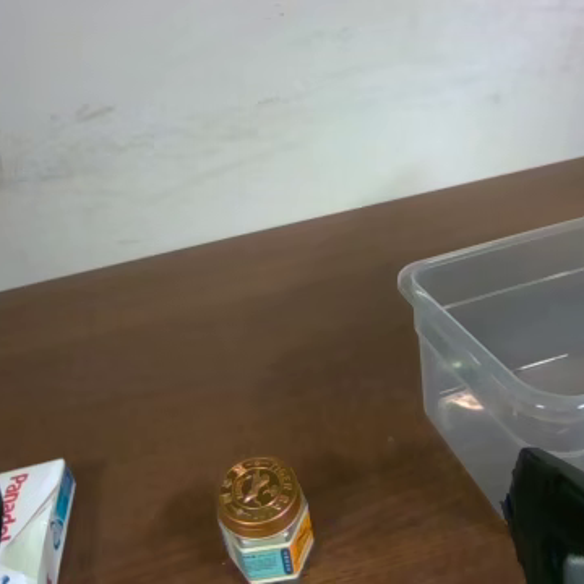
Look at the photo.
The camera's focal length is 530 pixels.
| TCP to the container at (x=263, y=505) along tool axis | 9.9 centimeters |
